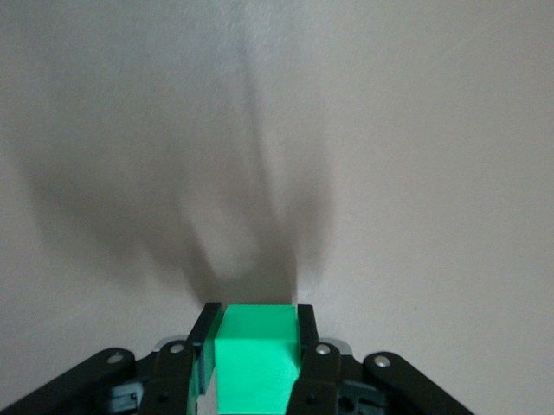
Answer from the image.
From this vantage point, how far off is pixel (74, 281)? 0.160 m
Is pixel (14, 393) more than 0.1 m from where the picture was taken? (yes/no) yes
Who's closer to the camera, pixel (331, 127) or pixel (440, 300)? pixel (331, 127)
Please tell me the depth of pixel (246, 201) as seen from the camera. 0.161 m
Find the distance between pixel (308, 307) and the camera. 0.155 m
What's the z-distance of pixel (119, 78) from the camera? 0.144 m
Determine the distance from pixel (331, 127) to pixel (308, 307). 0.085 m
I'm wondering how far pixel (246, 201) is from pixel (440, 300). 0.120 m
